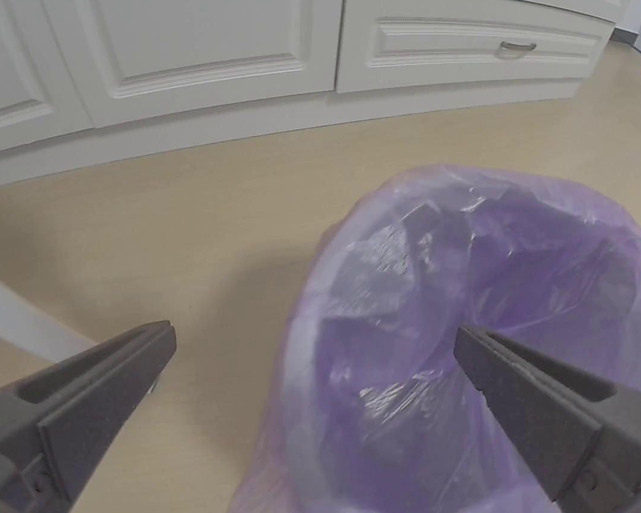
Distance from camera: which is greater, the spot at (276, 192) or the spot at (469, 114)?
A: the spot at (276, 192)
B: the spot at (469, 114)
B
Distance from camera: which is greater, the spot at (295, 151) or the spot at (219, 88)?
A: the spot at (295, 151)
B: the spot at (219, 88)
A
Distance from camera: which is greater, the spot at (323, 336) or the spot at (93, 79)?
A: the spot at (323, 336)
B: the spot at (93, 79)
B
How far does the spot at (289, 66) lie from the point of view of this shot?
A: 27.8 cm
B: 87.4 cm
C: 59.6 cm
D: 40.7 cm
D
